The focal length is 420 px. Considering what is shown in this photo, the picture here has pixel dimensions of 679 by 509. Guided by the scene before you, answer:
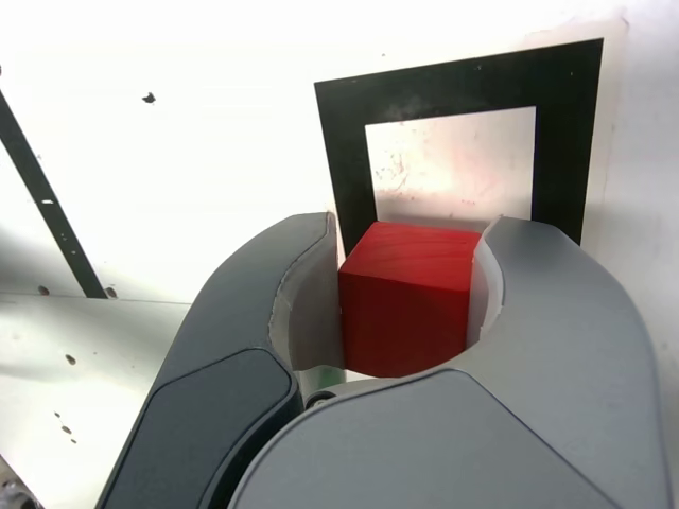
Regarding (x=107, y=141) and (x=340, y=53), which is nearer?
(x=340, y=53)

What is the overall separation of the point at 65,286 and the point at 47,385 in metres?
0.140

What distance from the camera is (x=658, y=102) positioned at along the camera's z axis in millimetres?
131

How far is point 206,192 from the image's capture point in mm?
203

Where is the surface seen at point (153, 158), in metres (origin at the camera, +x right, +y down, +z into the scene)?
(-0.090, -0.048, 0.202)

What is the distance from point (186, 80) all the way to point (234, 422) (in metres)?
0.160

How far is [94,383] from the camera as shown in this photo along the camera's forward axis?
32.9 centimetres

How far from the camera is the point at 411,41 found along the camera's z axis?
0.144 metres

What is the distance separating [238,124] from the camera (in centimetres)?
17.9

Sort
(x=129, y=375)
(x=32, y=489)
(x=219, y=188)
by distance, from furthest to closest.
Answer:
(x=32, y=489) → (x=129, y=375) → (x=219, y=188)

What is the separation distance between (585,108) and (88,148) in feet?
0.736

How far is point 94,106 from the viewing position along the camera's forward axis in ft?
0.649

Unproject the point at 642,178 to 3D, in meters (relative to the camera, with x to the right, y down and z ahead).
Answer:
(0.107, -0.027, 0.143)

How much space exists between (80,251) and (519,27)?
26.0 centimetres

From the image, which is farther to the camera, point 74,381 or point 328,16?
point 74,381

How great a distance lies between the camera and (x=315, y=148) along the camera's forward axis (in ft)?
0.571

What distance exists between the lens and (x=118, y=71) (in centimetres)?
18.5

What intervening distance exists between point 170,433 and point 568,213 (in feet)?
0.501

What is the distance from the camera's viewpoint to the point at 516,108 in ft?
0.473

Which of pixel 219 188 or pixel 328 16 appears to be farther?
pixel 219 188

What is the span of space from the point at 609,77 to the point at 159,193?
19.7cm

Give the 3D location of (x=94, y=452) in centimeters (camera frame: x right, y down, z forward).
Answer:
(-23.3, 19.0, 39.6)

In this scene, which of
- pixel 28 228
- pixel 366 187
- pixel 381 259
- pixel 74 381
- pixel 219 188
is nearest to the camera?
pixel 381 259
